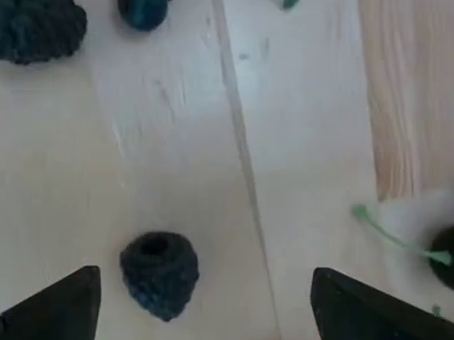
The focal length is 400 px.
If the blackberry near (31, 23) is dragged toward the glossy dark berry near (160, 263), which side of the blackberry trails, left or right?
Left
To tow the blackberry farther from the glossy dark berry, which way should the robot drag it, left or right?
Left
